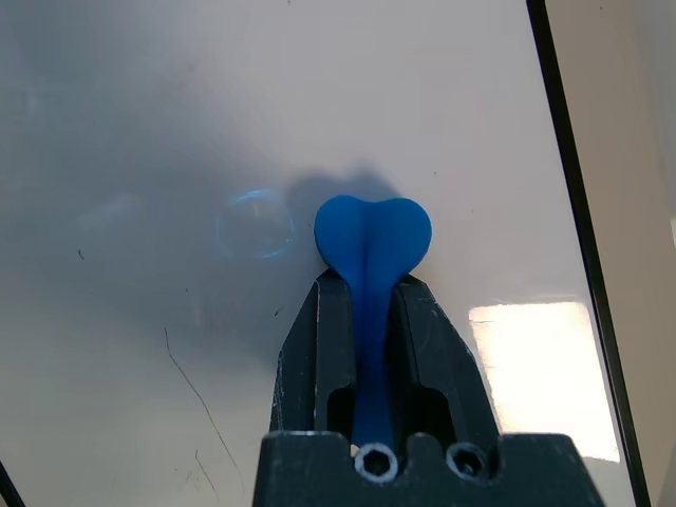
the blue eraser at (372, 238) vs point (182, 352) nearer: the blue eraser at (372, 238)
closest between point (18, 233) and point (534, 453): point (534, 453)
est. distance point (164, 469) to the blue eraser at (372, 238): 10.5 cm
point (187, 380) z distance from camera: 13.3 cm
larger camera distance point (205, 342) or point (402, 336): point (205, 342)
point (164, 469) depth value: 13.7 cm
dist point (205, 342) to point (182, 352): 0.8 cm
line length point (402, 336) to point (534, 453): 3.5 cm
